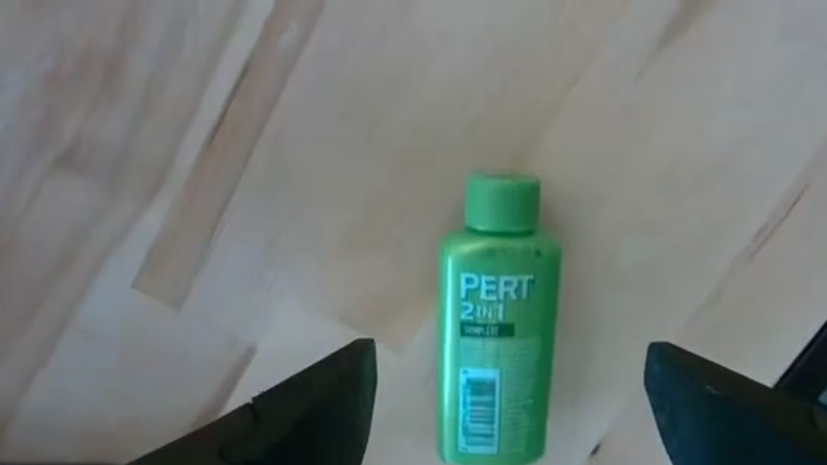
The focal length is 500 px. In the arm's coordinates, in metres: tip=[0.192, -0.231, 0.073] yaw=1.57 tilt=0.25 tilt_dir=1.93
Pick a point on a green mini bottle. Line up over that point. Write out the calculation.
Green mini bottle: pixel (494, 326)
Where the gripper would land: (466, 311)
Gap right in the image ≈ 0.008 m
Gap up in the image ≈ -0.005 m
Image right, in the arm's axes = (cos(yaw), sin(yaw)) = (cos(1.57), sin(1.57)) = (0.001, 1.000)
Image up, in the arm's axes = (-sin(yaw), cos(yaw)) = (-1.000, 0.001)
Move = gap right × image right + gap up × image up = 0.008 × (0.001, 1.000) + (-0.005) × (-1.000, 0.001) = (0.005, 0.008) m
Goal = tip + move = (0.192, -0.231) + (0.005, 0.008) = (0.197, -0.223) m
Length of the move = √(0.005² + 0.008²) = 0.009 m
Already lined up (within 0.02 m)? 0.009 < 0.02, so yes
